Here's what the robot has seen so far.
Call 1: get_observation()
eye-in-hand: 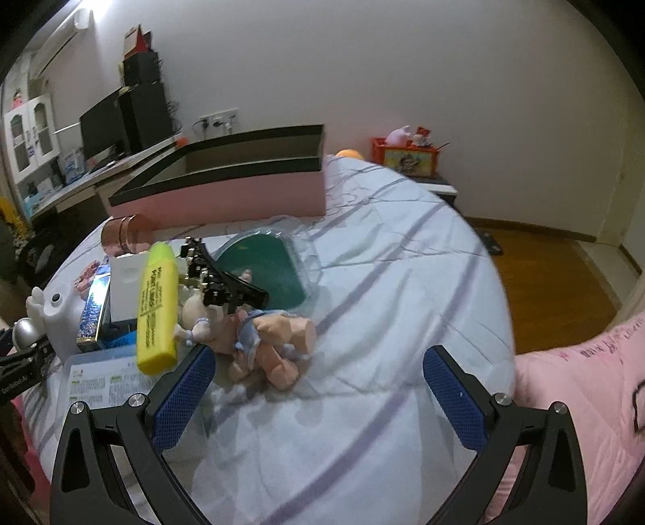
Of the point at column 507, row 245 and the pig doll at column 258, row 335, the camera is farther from the point at column 507, row 245.
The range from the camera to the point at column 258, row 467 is 8.4 cm.
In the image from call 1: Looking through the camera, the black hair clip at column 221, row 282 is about 11.3 cm away.
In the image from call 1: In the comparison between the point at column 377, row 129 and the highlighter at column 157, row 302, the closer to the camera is the highlighter at column 157, row 302.
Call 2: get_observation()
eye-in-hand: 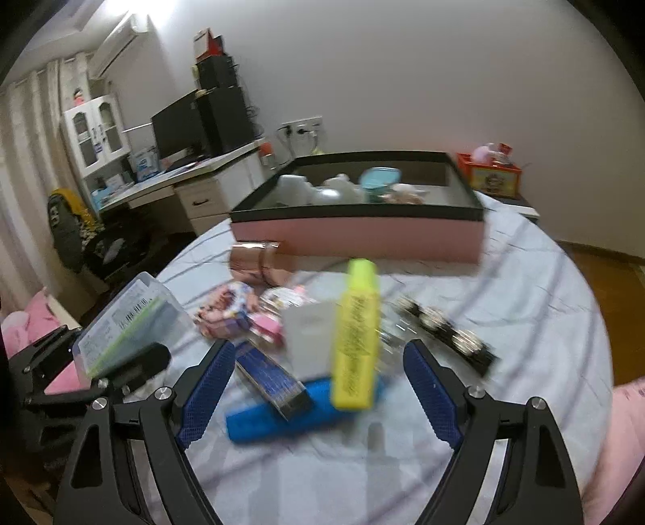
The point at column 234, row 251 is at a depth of 23.3 cm.
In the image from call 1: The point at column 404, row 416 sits 9.8 cm from the camera.
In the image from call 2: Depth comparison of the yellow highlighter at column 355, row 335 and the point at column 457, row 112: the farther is the point at column 457, row 112.
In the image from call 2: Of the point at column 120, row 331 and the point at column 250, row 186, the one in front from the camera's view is the point at column 120, row 331.
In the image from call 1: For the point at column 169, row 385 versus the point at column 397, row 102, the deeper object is the point at column 397, row 102.
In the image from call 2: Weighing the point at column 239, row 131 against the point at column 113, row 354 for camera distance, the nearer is the point at column 113, row 354.
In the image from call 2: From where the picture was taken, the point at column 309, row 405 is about 12.3 cm away.
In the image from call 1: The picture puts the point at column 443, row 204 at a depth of 25.6 cm.
